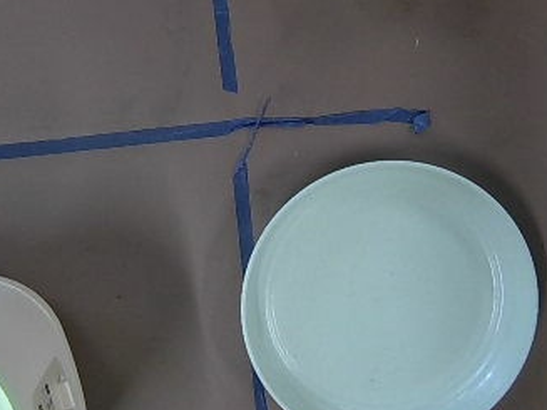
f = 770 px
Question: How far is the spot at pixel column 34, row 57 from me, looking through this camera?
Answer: 50.6 centimeters

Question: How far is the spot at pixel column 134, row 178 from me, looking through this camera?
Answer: 52.3 centimeters

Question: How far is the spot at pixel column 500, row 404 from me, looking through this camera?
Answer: 55.9 centimeters

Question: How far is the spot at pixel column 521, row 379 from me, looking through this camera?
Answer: 55.7 centimeters

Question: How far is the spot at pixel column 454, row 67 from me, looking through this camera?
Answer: 51.6 centimeters

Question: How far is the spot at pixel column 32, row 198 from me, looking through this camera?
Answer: 52.3 centimeters

